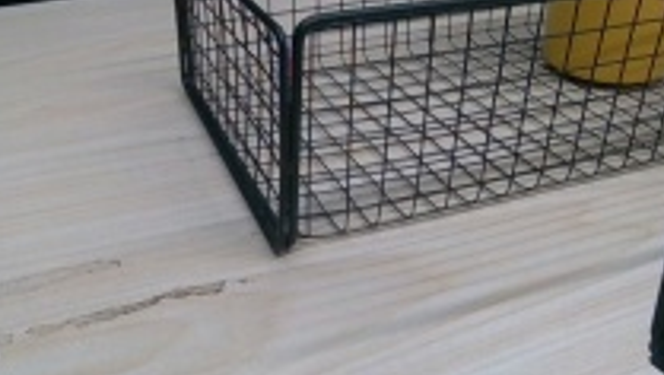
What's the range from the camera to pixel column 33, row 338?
19.5 cm
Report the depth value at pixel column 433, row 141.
29.7 cm
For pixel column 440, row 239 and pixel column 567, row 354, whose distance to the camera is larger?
pixel column 440, row 239
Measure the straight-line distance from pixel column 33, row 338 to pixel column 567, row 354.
15.2 cm
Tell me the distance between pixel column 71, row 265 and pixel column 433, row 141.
15.5 cm
